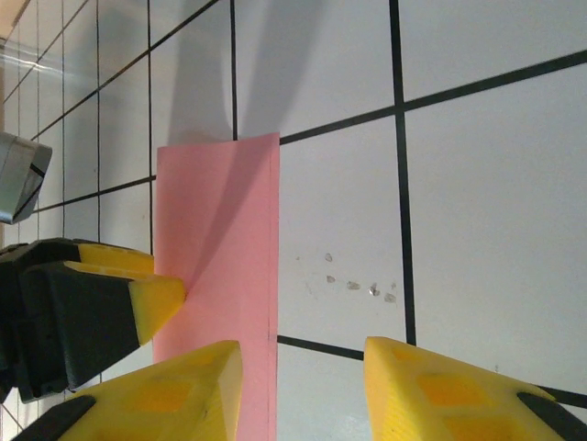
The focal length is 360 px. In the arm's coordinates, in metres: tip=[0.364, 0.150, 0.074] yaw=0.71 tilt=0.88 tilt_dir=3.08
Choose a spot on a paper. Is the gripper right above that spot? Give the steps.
Paper: pixel (215, 239)
Going straight down, the gripper lands at: (406, 323)
Offset right in the picture ≈ -0.118 m
Offset up in the picture ≈ 0.039 m
Picture right, in the arm's axes = (cos(yaw), sin(yaw)) = (cos(0.71), sin(0.71)) = (0.758, 0.652)
Picture up, in the arm's axes = (-sin(yaw), cos(yaw)) = (-0.652, 0.758)
Move = offset right × picture right + offset up × picture up = -0.118 × (0.758, 0.652) + 0.039 × (-0.652, 0.758) = (-0.115, -0.047) m
New position = tip + move = (0.364, 0.150) + (-0.115, -0.047) = (0.249, 0.103) m
Length of the move = √((-0.115)² + (-0.047)²) = 0.124 m
Lined up (within 0.02 m)? 0.124 ≥ 0.02, so no
